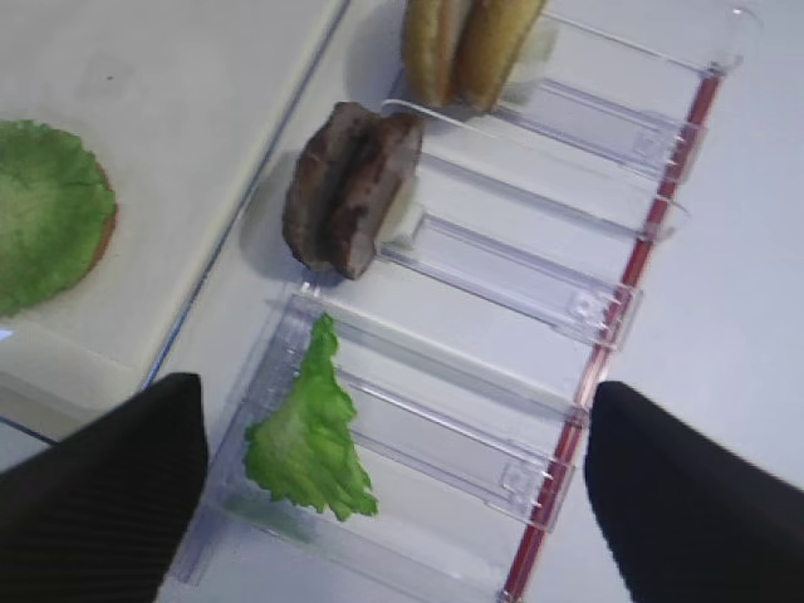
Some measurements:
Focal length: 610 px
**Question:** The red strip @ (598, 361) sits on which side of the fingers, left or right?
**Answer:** Right.

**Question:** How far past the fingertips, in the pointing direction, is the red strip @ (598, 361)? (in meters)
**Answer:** 0.206 meters.

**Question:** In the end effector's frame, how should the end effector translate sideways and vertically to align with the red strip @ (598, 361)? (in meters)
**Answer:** 0.113 meters right, 0.104 meters down.

